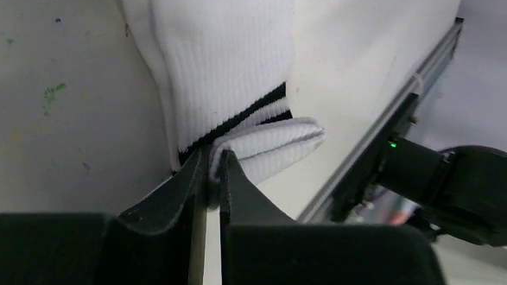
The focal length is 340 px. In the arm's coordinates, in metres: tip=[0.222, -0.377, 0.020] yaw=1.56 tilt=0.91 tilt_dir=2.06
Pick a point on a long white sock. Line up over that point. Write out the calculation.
Long white sock: pixel (223, 35)
Spot straight below the gripper: (199, 146)
Gap right in the image ≈ 0.006 m
Gap up in the image ≈ 0.051 m
Image right, in the arm's axes = (cos(yaw), sin(yaw)) = (cos(1.56), sin(1.56)) = (0.011, 1.000)
Image up, in the arm's axes = (-sin(yaw), cos(yaw)) = (-1.000, 0.011)
Move = gap right · image right + gap up · image up = 0.006 · (0.011, 1.000) + 0.051 · (-1.000, 0.011) = (-0.051, 0.007) m
Target = tip + move = (0.222, -0.377) + (-0.051, 0.007) = (0.171, -0.370) m
Length of the move = √((-0.051)² + 0.007²) = 0.051 m
Lined up before moving (within 0.02 m)? 0.051 ≥ 0.02, so no
